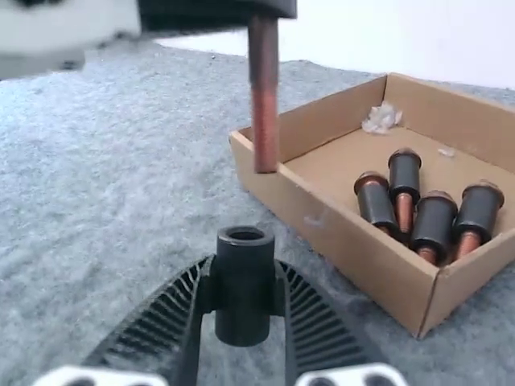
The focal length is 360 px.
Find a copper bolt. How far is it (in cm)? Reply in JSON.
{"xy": [263, 28], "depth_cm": 11.2}
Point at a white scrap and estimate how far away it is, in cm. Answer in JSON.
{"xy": [383, 117], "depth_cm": 29.6}
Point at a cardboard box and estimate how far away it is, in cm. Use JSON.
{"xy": [326, 150], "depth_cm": 28.4}
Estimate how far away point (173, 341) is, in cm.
8.4
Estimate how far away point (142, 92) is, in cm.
43.7
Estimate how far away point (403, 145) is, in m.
0.278
